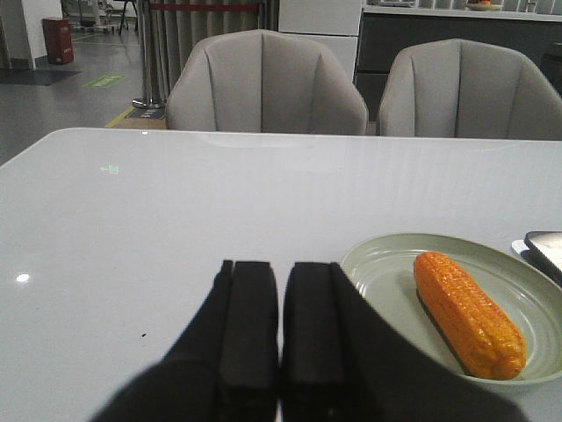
Which is at less depth: the point at (349, 258) or the point at (480, 227)?
=> the point at (349, 258)
Which is at less depth: the point at (168, 242) or the point at (400, 338)?
=> the point at (400, 338)
Which is at less depth: the point at (392, 156) or the point at (82, 384)?
=> the point at (82, 384)
how far away is the point at (168, 338) from the camera in this shot
=> about 0.347m
What is the Euclidean distance between the point at (480, 227) and the point at (168, 242)?
=> about 0.381m
